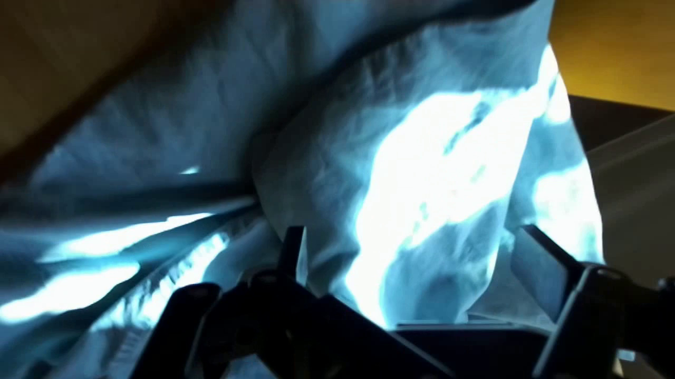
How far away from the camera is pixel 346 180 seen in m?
0.23

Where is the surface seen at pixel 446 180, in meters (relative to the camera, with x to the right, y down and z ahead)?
(0.068, -0.007, 0.243)

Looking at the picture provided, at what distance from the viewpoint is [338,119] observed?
22.2cm

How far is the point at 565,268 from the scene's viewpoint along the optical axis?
126 mm

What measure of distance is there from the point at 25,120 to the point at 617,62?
42.5 cm

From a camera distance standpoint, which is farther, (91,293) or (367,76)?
(91,293)

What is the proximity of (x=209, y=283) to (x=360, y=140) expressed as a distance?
135mm

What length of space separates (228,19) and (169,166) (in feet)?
0.34

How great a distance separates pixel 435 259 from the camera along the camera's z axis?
0.27 metres

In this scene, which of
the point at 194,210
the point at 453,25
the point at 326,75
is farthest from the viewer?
the point at 194,210

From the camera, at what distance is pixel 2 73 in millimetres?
237

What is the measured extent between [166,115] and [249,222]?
8.9 cm

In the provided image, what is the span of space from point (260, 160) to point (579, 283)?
19.4 centimetres

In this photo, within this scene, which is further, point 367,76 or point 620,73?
point 620,73

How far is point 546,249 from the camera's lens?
0.444 ft

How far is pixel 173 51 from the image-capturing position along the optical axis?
0.23m

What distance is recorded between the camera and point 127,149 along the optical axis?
25.7 centimetres

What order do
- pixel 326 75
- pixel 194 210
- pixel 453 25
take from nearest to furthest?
1. pixel 453 25
2. pixel 326 75
3. pixel 194 210

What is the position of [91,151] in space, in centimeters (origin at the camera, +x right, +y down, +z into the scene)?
(-16.3, -2.7, 25.5)

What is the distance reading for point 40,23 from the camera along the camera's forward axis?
22.7 cm

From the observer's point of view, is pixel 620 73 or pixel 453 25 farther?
pixel 620 73

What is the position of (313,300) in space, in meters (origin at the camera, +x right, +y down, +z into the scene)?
(-0.006, 0.028, 0.097)

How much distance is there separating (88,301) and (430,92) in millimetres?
283
